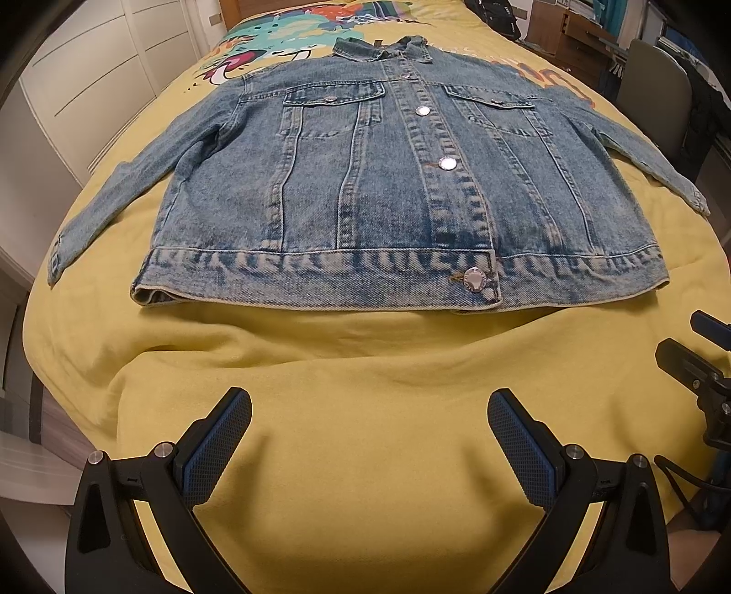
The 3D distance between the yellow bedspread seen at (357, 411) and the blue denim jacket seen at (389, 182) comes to 0.16 m.
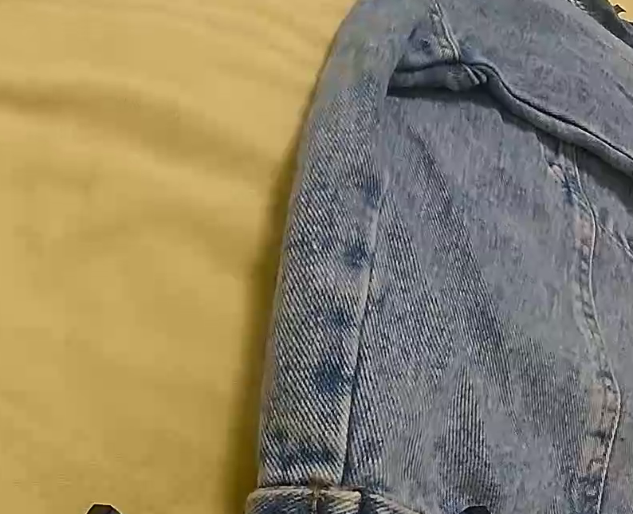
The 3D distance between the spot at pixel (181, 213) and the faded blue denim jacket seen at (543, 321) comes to 0.13 m.
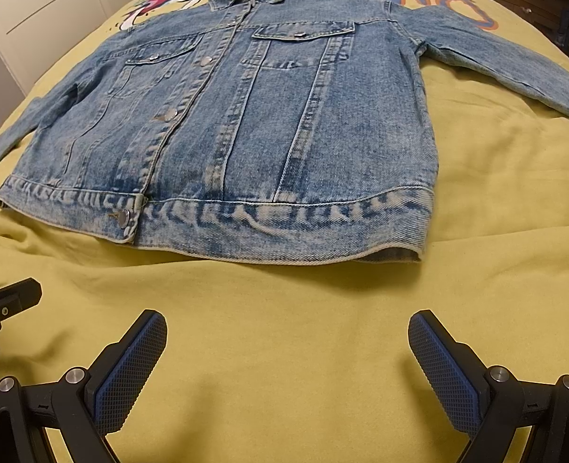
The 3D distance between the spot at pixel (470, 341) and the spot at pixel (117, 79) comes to 0.49 m.
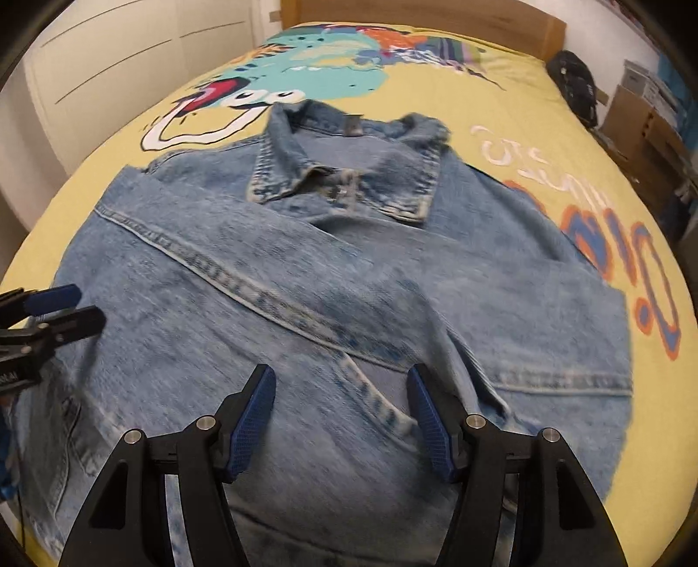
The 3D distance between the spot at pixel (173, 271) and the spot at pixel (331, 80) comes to 0.46 m.
